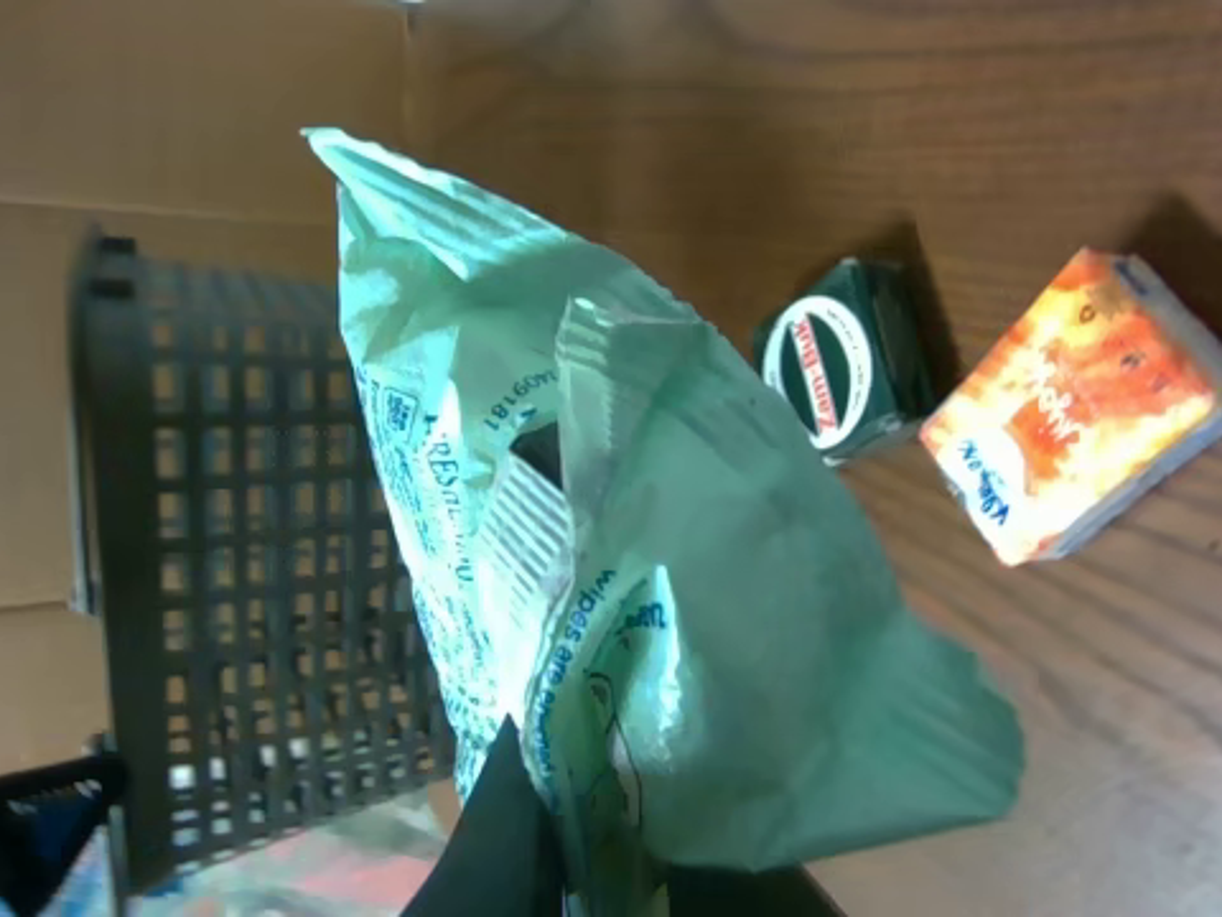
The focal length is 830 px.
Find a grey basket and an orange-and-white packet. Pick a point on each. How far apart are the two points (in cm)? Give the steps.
Grey basket: at (243, 582), depth: about 47.7 cm
Orange-and-white packet: at (1108, 385), depth: about 20.4 cm
Offset in the image plane: about 34.0 cm
Depth offset = 47.7 - 20.4 = 27.3 cm
Distance = sqrt(offset in the image plane^2 + depth offset^2) = sqrt(34.0^2 + 27.3^2) = 43.6 cm
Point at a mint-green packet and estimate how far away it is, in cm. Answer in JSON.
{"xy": [660, 610], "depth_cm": 6.1}
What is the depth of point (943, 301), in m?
0.28
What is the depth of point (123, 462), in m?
0.42
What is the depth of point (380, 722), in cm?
56.1
